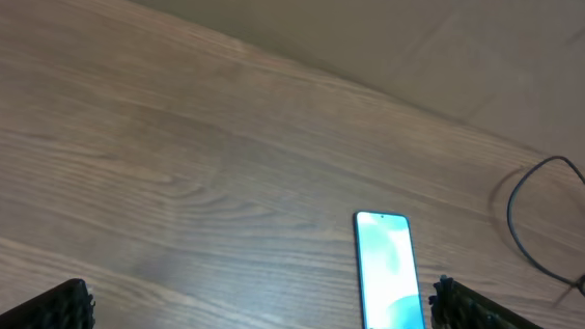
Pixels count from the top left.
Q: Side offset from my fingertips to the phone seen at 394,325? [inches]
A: Right: 6.3 in
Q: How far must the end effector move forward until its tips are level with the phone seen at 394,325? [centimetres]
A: 20.1 cm
